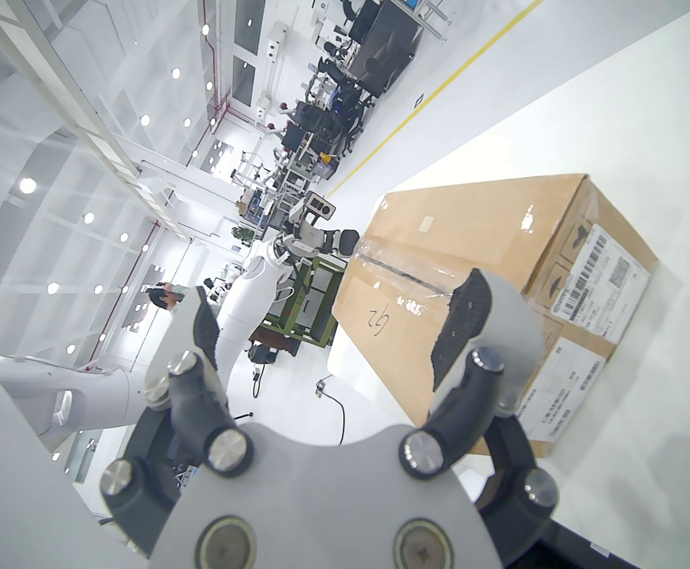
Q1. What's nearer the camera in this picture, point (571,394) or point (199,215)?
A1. point (571,394)

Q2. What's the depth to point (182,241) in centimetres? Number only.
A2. 596.7

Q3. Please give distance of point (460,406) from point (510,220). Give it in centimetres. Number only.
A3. 19.8

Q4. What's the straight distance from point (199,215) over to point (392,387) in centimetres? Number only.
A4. 643.2

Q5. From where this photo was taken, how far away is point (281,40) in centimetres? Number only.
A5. 446.8

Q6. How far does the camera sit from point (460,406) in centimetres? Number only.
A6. 6.1

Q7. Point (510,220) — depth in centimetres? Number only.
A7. 20.3

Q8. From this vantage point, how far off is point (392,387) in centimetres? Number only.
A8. 26.4

